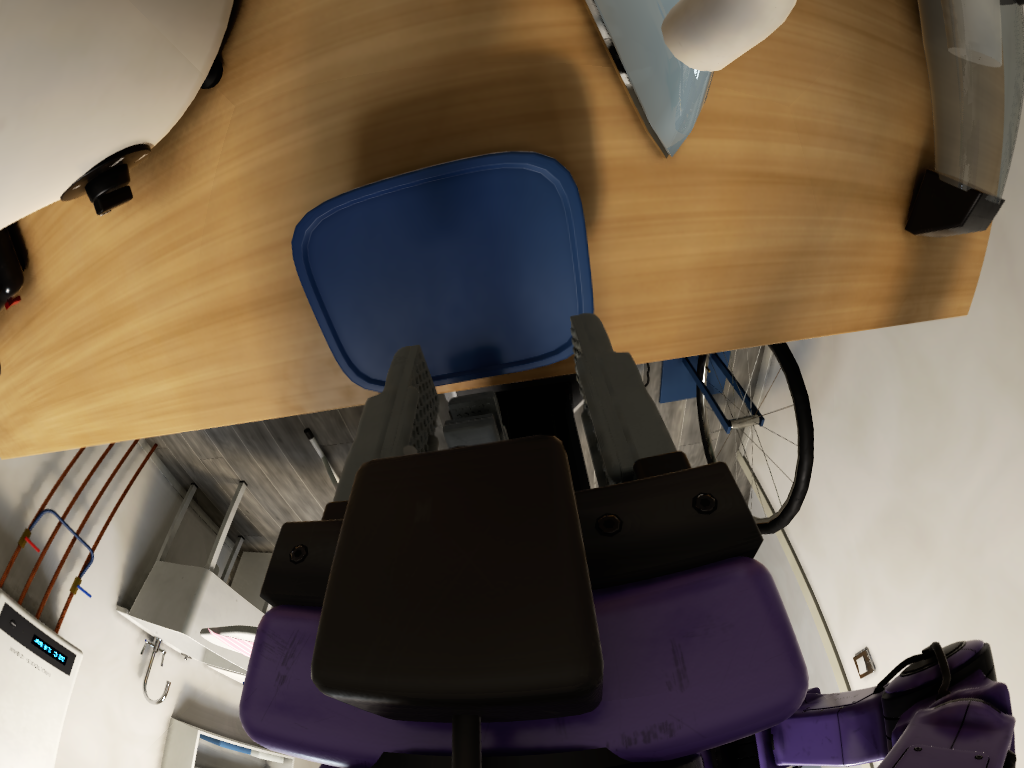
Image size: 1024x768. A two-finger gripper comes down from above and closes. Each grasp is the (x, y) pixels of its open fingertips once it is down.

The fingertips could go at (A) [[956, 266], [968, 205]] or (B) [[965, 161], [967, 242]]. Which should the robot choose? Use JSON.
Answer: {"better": "B", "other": "finger_hits_object"}

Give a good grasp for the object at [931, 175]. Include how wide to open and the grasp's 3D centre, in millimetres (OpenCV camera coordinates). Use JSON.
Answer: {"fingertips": [[959, 235], [972, 173]], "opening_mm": 58, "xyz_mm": [383, -151, 164]}

